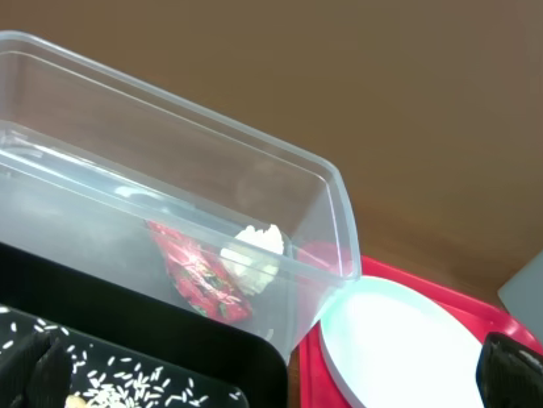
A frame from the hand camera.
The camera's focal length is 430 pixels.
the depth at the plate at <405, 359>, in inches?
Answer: The camera is 14.7 inches from the plate at <405, 359>.
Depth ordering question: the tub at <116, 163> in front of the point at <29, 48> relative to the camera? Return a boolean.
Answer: false
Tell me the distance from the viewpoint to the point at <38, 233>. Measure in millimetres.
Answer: Approximately 258 millimetres.
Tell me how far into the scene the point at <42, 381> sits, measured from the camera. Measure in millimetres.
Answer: About 86 millimetres from the camera.
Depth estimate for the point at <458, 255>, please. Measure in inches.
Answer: Maybe 24.6 inches.
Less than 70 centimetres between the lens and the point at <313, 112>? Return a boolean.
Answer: true
